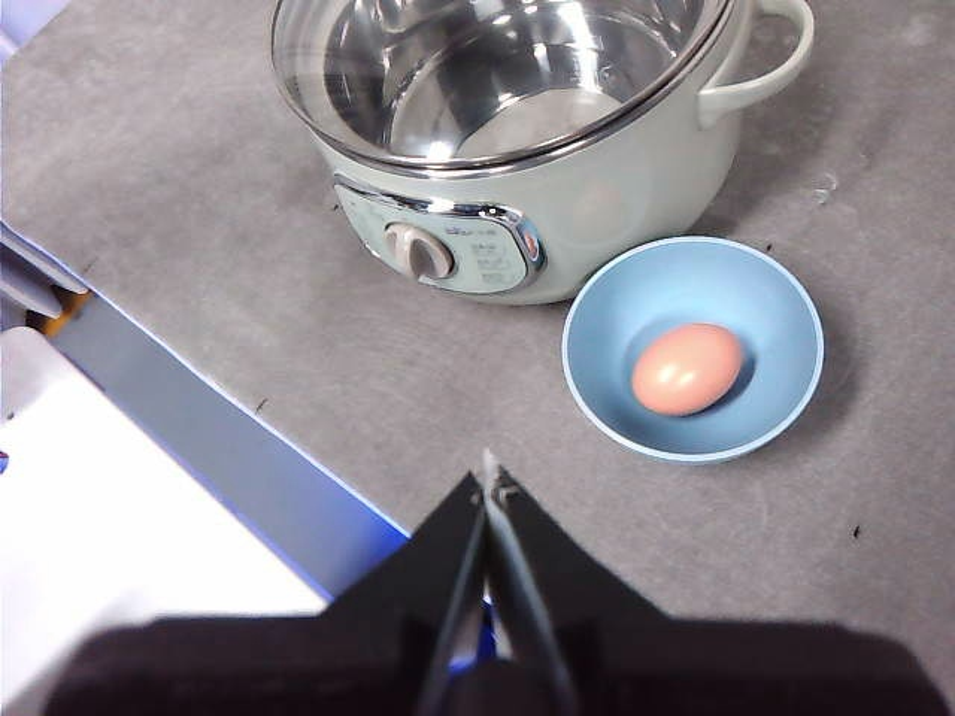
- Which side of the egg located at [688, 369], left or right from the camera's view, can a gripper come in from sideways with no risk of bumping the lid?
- Right.
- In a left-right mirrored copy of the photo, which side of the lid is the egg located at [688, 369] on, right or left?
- Left.
